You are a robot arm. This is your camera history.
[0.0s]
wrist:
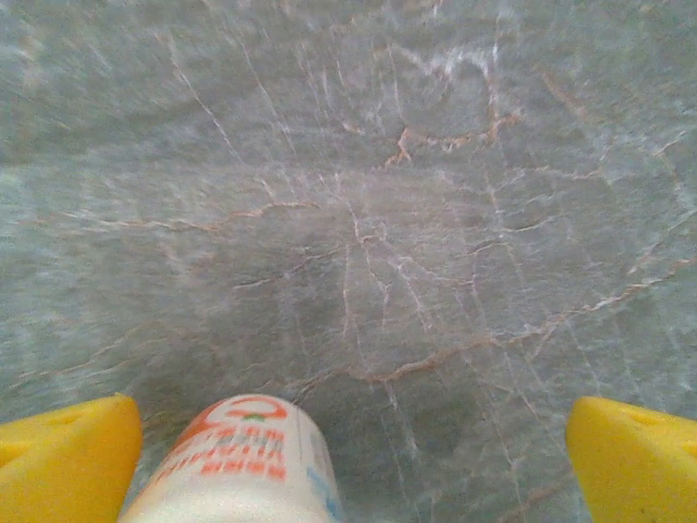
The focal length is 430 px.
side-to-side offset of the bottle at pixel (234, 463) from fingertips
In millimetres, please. left: 21
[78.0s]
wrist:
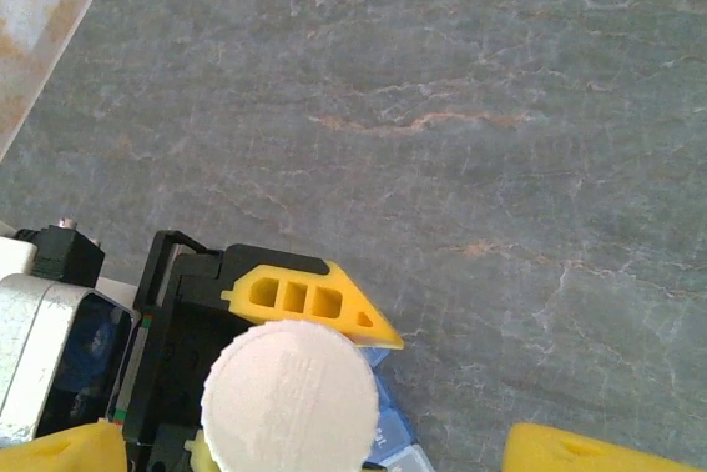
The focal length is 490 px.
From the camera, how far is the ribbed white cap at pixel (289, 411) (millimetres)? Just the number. 108
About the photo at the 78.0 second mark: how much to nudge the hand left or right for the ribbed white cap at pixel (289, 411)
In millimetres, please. left: 6
